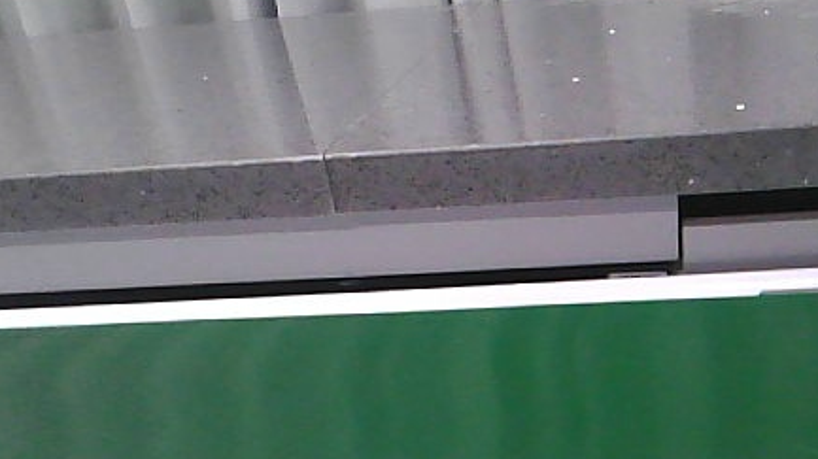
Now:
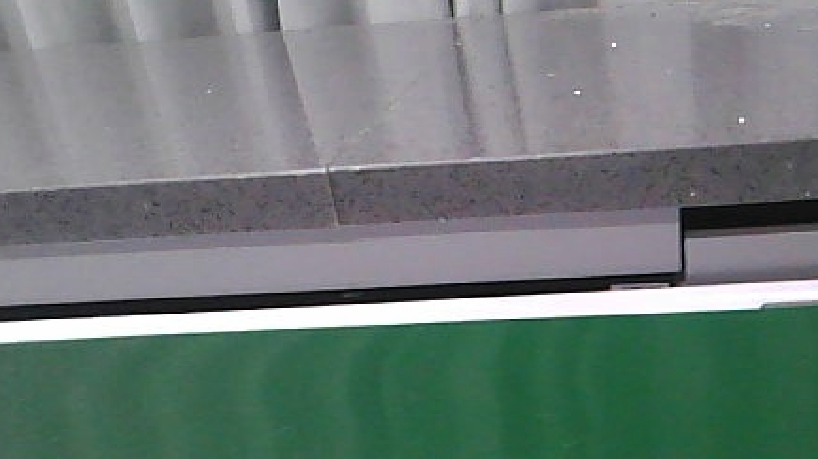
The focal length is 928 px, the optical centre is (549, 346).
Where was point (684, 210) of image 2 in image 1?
[682, 198]
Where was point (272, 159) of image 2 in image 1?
[269, 146]
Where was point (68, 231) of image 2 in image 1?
[64, 218]
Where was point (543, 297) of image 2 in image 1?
[540, 285]
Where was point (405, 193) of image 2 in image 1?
[402, 181]
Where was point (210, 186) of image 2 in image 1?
[206, 173]
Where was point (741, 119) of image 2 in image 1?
[739, 106]
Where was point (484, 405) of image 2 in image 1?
[481, 393]
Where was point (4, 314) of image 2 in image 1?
[0, 302]
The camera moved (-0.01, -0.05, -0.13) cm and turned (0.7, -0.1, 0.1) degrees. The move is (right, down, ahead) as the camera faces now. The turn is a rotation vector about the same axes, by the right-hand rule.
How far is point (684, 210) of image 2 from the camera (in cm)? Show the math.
In image 1: (682, 198)
Lens distortion: small
Corrected for the turn = (682, 198) rotated by (-0.7, 0.1, -0.1) degrees = (683, 209)
Parallax in x = 683 - 684 = -1 px, too small to triangulate
Estimated depth ≈ 60.5 cm
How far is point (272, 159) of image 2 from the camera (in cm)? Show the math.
In image 1: (269, 146)
Lens distortion: small
Corrected for the turn = (269, 146) rotated by (-0.7, 0.1, -0.1) degrees = (271, 158)
Parallax in x = 271 - 272 = -1 px, too small to triangulate
Estimated depth ≈ 61.3 cm
